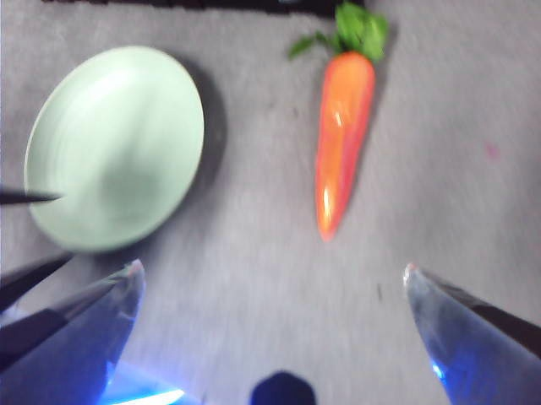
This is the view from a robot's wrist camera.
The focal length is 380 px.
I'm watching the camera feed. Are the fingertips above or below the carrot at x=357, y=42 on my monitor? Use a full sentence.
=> In the image, the fingertips are below the carrot at x=357, y=42.
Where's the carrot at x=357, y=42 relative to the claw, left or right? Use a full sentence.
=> With the gripper as reference, the carrot at x=357, y=42 sits to the right.
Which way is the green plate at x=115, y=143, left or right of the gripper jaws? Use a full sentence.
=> From the hand's current position, the green plate at x=115, y=143 is to the left.
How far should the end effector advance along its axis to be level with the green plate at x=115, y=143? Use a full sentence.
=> The fingertips would draw even with the green plate at x=115, y=143 after a forward move of 0.268 m.
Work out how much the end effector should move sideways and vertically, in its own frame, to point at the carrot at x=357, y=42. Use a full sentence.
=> To center the carrot at x=357, y=42 on the tool axis, the gripper moves 0.066 m to the right and 0.080 m up.
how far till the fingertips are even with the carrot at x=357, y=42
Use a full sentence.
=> In the pointing direction, the distance still to close between the jaws and the carrot at x=357, y=42 is 0.218 m.
